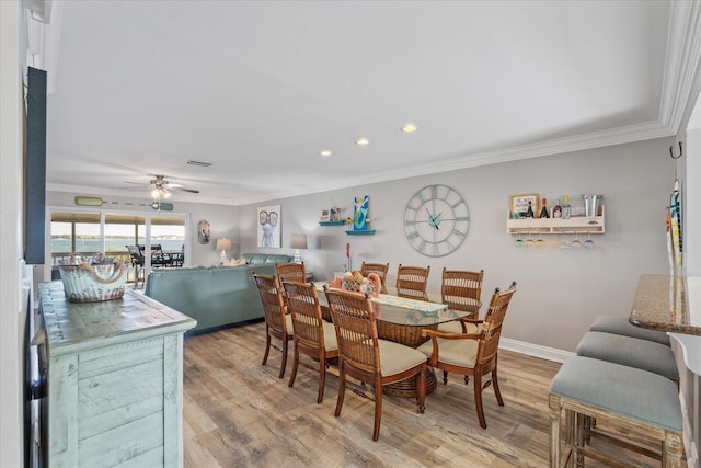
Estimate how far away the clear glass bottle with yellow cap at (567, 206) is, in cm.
335.7
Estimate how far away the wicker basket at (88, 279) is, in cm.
133.8
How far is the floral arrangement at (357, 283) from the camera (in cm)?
312.1
